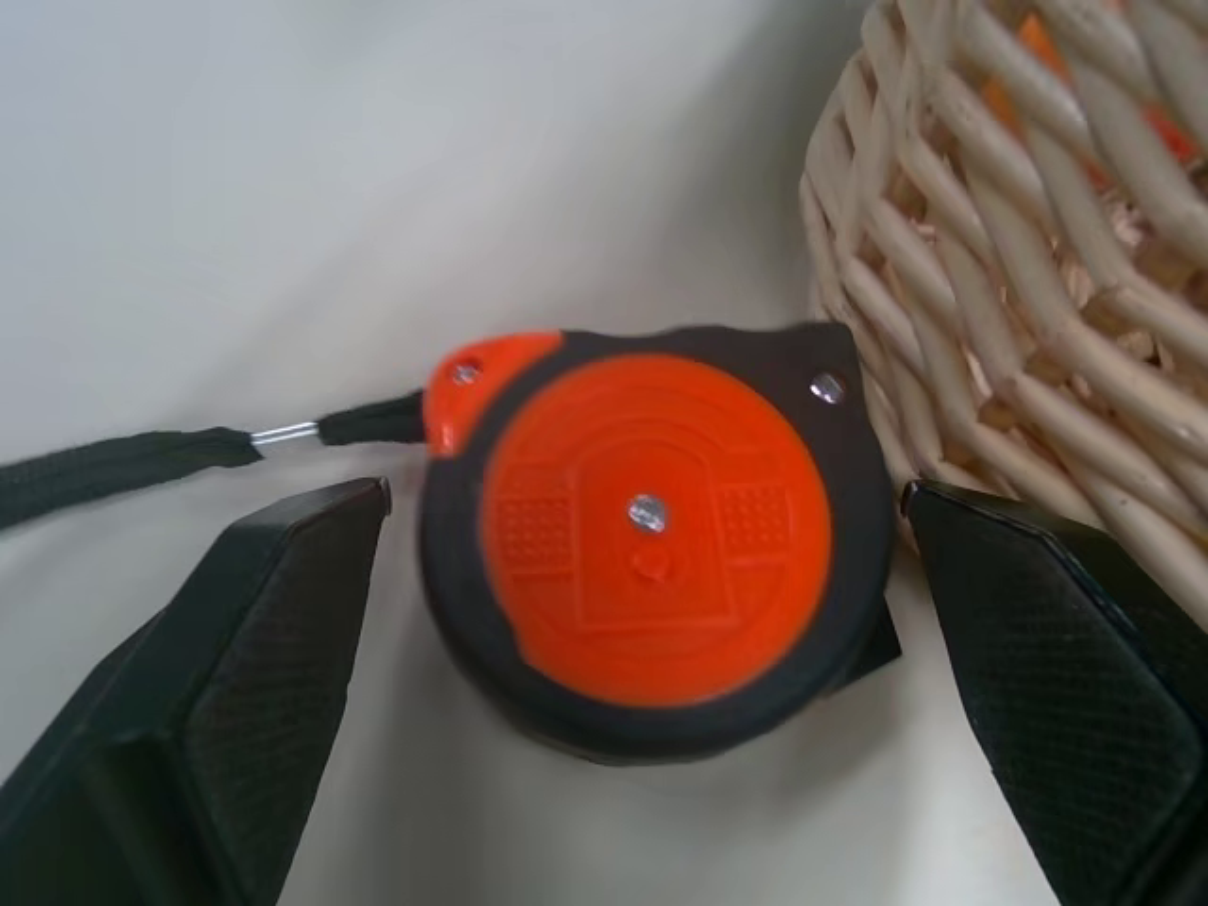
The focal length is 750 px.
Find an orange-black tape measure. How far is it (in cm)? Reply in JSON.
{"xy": [655, 514], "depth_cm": 8.4}
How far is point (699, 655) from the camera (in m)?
0.086
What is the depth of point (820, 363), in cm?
9.4
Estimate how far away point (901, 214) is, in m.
0.107
